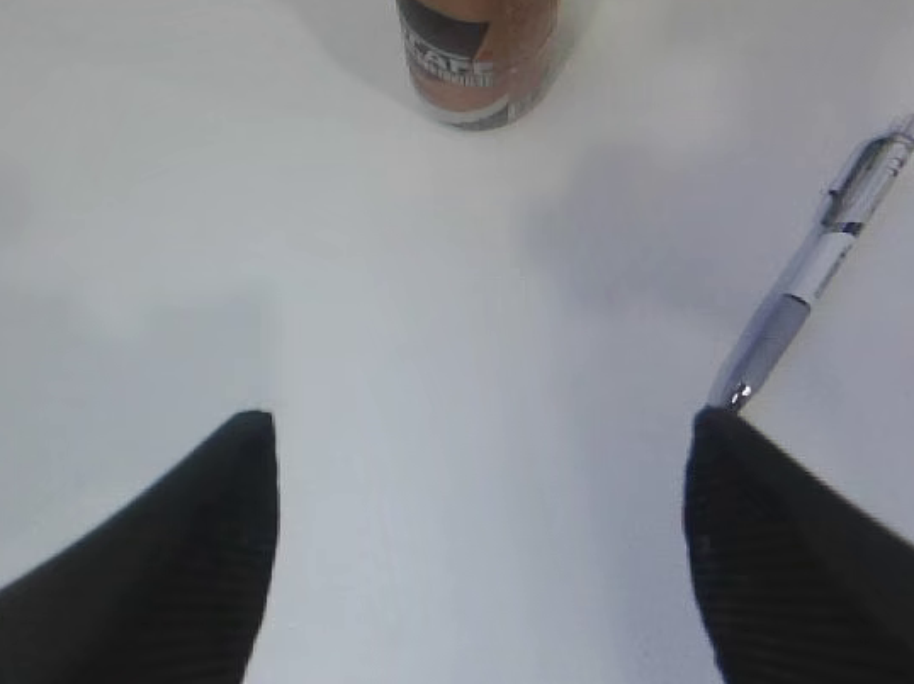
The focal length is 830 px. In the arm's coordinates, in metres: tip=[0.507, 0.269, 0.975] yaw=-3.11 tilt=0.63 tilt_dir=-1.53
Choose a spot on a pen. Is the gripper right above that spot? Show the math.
Pen: at (857, 192)
Spot straight below the gripper: (477, 473)
Error right in the picture ≈ 0.149 m
Error up in the picture ≈ 0.108 m
Picture right, in the arm's axes = (cos(yaw), sin(yaw)) = (cos(-3.11), sin(-3.11)) = (-1.000, -0.032)
Picture up, in the arm's axes = (-sin(yaw), cos(yaw)) = (0.032, -1.000)
Move = error right × picture right + error up × picture up = 0.149 × (-1.000, -0.032) + 0.108 × (0.032, -1.000) = (-0.146, -0.113) m
Target = tip + move = (0.507, 0.269) + (-0.146, -0.113) = (0.361, 0.156) m
Length of the move = √((-0.146)² + (-0.113)²) = 0.185 m
Lined up (within 0.02 m)? 0.185 ≥ 0.02, so no
